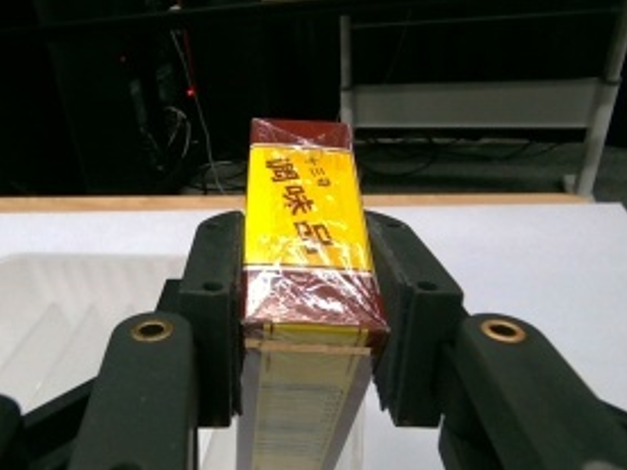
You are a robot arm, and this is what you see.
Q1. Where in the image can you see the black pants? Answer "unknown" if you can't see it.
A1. unknown

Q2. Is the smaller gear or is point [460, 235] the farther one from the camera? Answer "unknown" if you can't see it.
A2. unknown

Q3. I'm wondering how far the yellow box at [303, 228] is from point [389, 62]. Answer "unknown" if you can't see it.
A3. 1.73 meters

